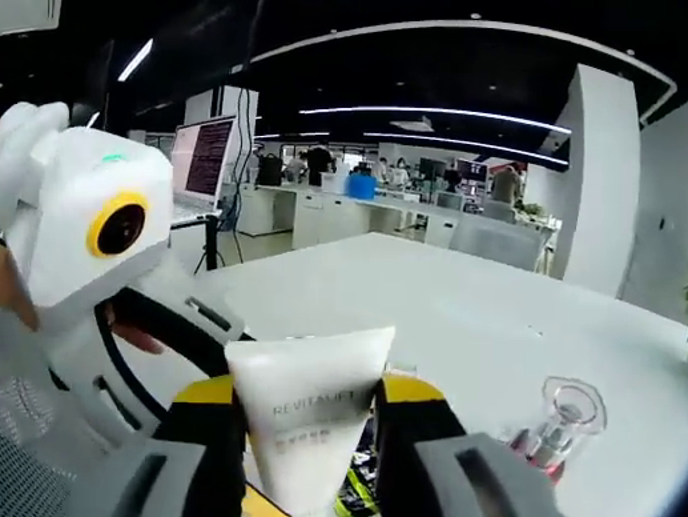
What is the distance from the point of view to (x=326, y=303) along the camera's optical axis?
533 mm

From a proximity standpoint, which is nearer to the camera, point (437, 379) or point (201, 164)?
point (437, 379)

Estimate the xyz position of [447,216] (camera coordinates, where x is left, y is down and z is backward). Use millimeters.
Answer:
(-938, -369, -2385)

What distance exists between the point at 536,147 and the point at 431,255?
5068 millimetres

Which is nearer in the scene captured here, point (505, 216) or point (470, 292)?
point (470, 292)

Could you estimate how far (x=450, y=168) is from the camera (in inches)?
181.93

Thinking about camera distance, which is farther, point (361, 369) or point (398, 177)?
point (398, 177)

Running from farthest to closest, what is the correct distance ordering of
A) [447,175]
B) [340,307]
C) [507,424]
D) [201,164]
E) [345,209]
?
[447,175], [345,209], [201,164], [340,307], [507,424]

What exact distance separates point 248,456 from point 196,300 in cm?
17.2

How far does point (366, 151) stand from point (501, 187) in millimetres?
2745

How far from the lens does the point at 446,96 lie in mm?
3639

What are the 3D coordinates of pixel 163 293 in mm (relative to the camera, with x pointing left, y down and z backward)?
(87, 18, -116)

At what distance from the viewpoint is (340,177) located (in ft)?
9.96

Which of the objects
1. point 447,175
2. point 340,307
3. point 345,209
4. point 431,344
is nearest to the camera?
point 431,344

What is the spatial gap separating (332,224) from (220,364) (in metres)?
2.89

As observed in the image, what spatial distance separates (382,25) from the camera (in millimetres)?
2103

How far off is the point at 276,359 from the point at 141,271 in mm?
81

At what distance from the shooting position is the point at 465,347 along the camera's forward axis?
1.378 ft

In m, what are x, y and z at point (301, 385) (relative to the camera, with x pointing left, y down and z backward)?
(0.013, 0.043, -0.086)

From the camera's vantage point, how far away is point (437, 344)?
1.399ft

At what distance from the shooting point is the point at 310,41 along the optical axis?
2599mm

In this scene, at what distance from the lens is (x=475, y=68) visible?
8.390 ft

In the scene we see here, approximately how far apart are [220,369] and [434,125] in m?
5.71
